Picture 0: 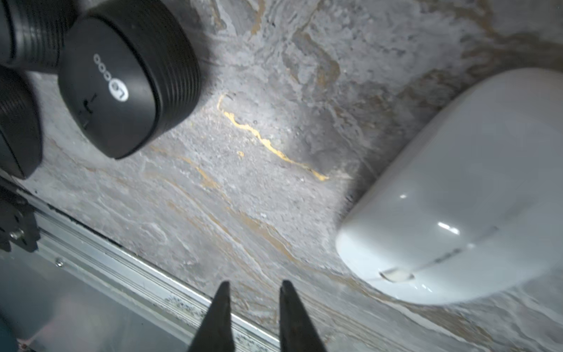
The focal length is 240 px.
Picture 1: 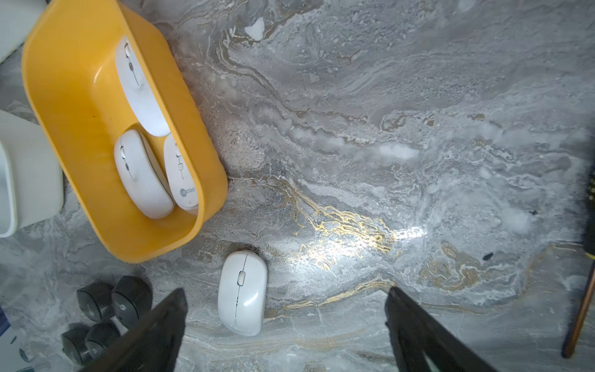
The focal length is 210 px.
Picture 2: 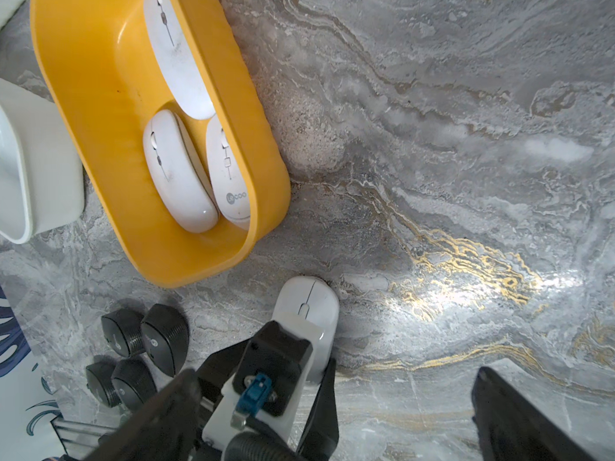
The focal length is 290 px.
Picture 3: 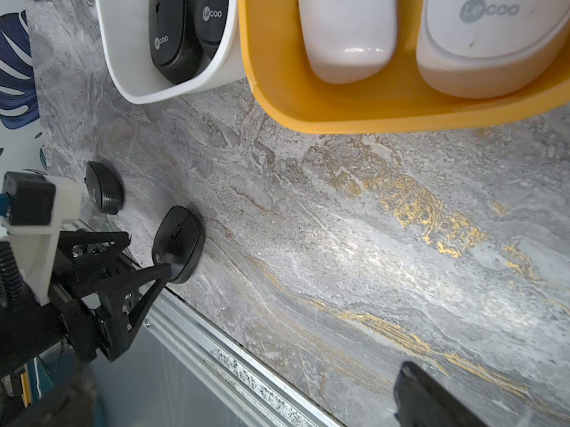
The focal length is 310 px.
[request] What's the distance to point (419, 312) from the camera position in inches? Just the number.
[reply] 8.6
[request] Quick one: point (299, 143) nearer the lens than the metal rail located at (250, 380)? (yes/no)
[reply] Yes
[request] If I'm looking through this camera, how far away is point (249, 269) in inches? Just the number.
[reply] 11.8
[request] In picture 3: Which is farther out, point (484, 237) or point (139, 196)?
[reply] point (139, 196)
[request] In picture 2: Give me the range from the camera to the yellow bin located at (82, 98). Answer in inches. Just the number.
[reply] 11.4
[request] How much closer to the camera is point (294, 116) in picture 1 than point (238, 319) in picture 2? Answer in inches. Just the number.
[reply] 4.5
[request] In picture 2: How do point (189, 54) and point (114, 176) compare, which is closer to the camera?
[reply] point (189, 54)
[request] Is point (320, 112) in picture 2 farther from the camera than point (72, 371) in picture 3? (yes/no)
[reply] No
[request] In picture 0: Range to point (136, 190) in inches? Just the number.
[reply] 6.7
